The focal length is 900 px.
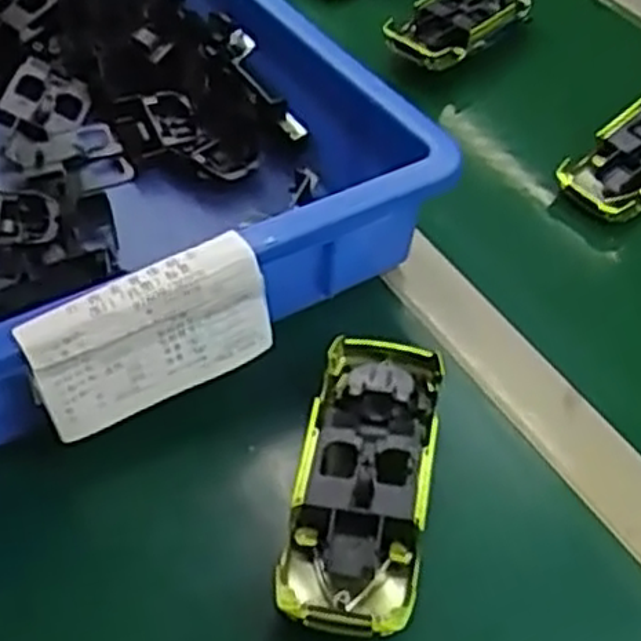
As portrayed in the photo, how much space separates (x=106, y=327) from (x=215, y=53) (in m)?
0.253

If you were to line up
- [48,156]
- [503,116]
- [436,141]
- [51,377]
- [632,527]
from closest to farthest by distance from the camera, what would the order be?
[51,377] → [632,527] → [436,141] → [48,156] → [503,116]

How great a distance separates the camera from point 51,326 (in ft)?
1.161

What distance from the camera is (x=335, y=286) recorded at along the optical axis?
18.26 inches

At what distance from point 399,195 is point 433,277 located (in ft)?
0.267

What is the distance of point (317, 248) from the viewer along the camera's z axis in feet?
1.349

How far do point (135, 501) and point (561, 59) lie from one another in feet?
1.977

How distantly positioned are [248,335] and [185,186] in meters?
0.139

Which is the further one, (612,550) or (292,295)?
(292,295)

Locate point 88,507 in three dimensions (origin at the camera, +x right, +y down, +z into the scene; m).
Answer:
(-0.105, 0.085, 0.419)

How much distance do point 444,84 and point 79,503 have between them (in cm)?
40.5

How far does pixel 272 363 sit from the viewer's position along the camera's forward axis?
0.455 m

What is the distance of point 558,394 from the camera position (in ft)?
1.457

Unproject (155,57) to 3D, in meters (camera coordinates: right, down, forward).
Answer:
(-0.102, -0.162, 0.557)

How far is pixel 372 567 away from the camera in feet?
1.157

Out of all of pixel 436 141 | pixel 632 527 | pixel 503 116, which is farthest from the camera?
pixel 503 116

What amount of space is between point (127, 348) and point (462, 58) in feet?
1.192

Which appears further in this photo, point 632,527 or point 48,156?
point 48,156

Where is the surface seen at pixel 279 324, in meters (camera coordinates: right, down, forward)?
(-0.021, 0.002, 0.457)

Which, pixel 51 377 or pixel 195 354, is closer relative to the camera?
pixel 51 377

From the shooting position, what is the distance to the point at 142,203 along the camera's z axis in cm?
51.0

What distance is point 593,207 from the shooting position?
1.781ft

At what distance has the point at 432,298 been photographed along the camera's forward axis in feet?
1.603
